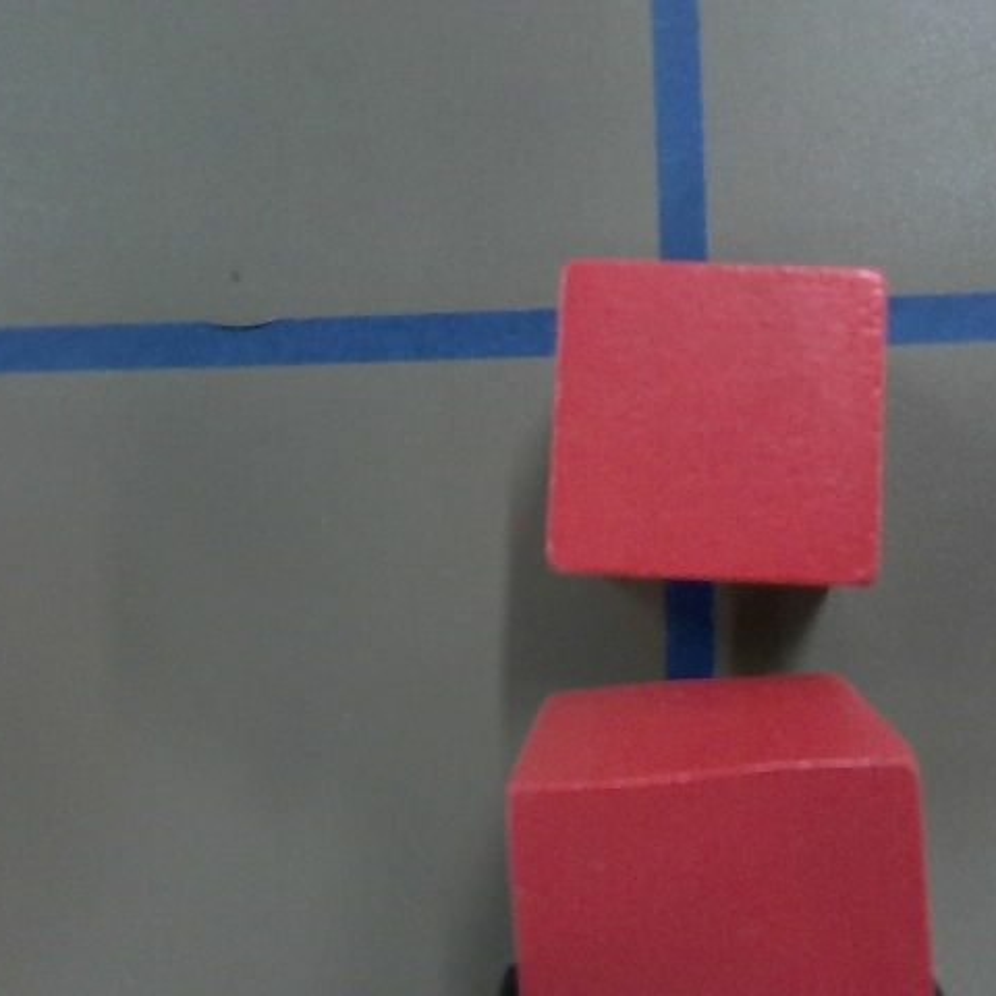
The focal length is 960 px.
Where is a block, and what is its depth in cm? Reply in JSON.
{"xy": [716, 835], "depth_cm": 12.1}
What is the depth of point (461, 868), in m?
0.20
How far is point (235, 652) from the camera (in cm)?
20.3
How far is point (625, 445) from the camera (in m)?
0.15
